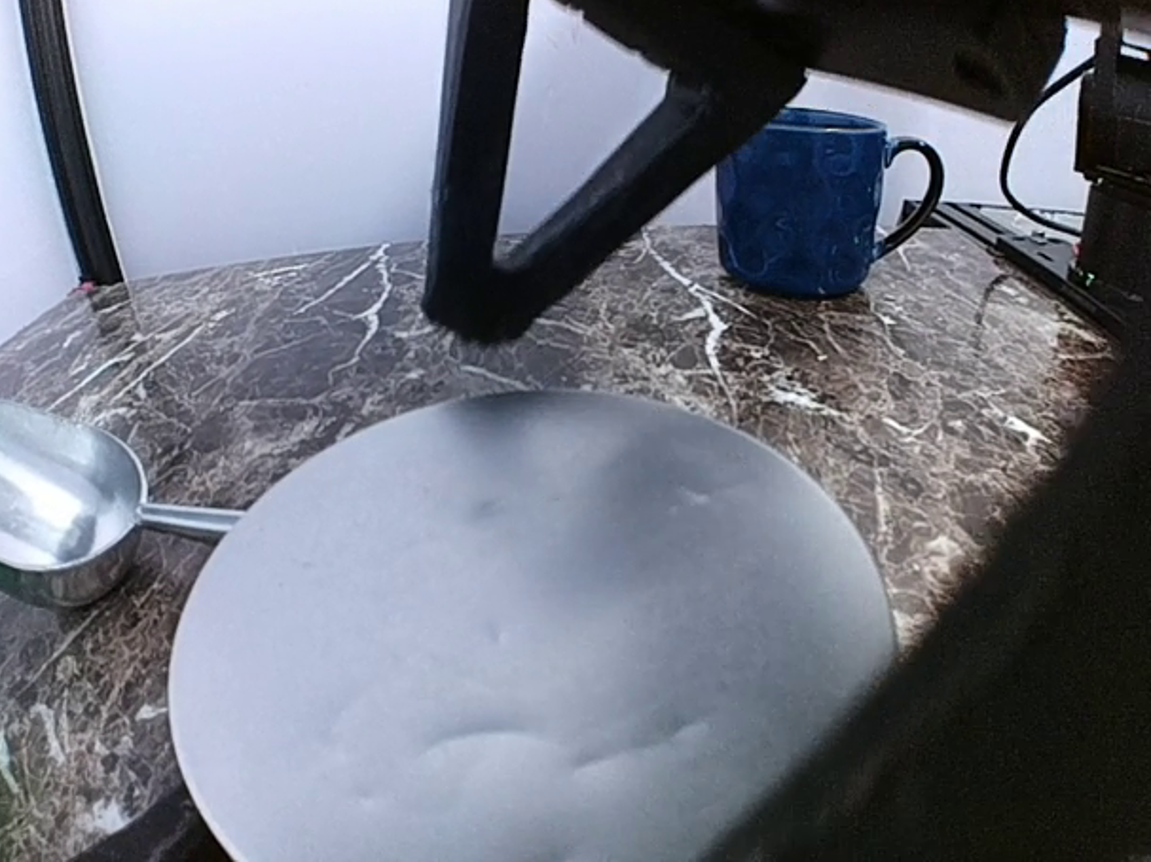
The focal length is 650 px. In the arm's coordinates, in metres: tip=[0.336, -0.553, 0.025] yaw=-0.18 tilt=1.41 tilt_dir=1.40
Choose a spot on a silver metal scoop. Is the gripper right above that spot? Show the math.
Silver metal scoop: at (44, 506)
Spot straight below the gripper: (545, 754)
Error right in the picture ≈ -0.152 m
Error up in the picture ≈ 0.069 m
Picture right, in the arm's axes = (cos(yaw), sin(yaw)) = (cos(-0.18), sin(-0.18)) = (0.984, -0.179)
Picture up, in the arm's axes = (-sin(yaw), cos(yaw)) = (0.179, 0.984)
Move = error right × picture right + error up × picture up = -0.152 × (0.984, -0.179) + 0.069 × (0.179, 0.984) = (-0.137, 0.095) m
New position = tip + move = (0.336, -0.553) + (-0.137, 0.095) = (0.199, -0.458) m
Length of the move = √((-0.137)² + 0.095²) = 0.167 m
Lined up (within 0.02 m)? 0.167 ≥ 0.02, so no
